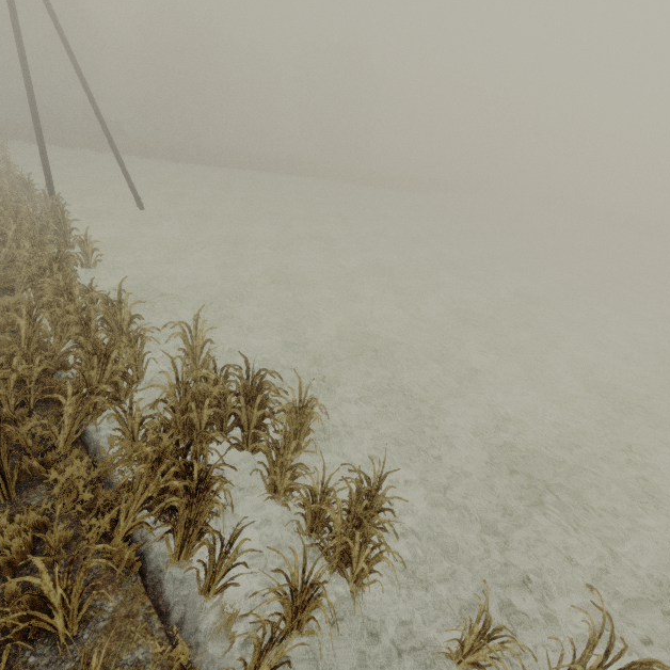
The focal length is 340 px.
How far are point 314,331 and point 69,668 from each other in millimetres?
8521

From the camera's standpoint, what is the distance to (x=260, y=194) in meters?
30.2

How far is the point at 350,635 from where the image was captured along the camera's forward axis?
4251 millimetres

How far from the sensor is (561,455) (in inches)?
306

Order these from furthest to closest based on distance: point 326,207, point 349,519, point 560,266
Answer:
point 326,207 > point 560,266 > point 349,519

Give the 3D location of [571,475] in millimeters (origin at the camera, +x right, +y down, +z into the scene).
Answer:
(5001, 2965, 7267)

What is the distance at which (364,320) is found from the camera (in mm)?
12163

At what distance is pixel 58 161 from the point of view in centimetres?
3027

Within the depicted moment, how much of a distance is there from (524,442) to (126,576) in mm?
7901

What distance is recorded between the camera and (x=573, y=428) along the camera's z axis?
870 centimetres

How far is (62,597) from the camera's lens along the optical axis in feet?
10.5

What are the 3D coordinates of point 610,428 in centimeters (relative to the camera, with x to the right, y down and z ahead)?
(719, 243, 896)

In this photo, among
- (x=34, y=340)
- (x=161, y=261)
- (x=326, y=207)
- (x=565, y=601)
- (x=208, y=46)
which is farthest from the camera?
(x=208, y=46)

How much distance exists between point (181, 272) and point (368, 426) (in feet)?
32.2

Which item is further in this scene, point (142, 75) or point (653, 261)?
point (142, 75)

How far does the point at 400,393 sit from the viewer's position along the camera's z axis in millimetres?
8786

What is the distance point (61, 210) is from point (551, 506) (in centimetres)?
1659

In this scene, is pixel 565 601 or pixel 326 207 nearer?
pixel 565 601

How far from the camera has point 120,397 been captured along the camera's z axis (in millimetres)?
6552

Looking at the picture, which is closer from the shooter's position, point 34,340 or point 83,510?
point 83,510

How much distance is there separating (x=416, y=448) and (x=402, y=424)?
0.72 meters
